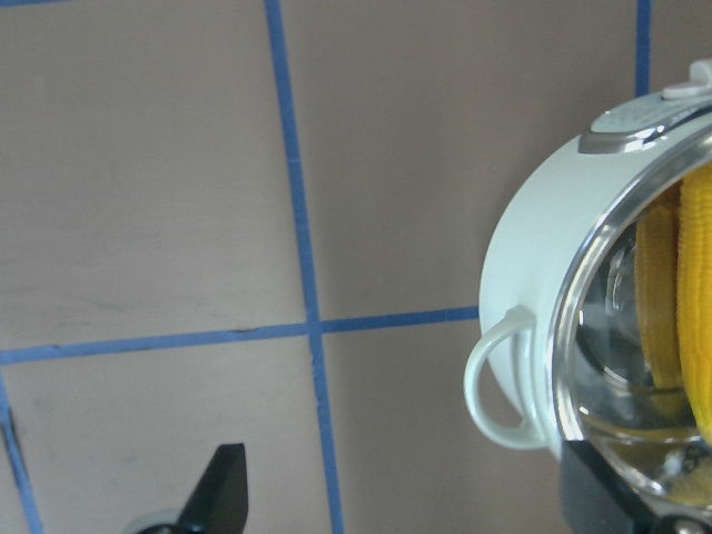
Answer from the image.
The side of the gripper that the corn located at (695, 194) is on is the right.
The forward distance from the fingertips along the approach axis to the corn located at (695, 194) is 0.115 m.
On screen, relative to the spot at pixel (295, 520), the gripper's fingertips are higher.
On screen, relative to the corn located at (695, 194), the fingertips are lower.
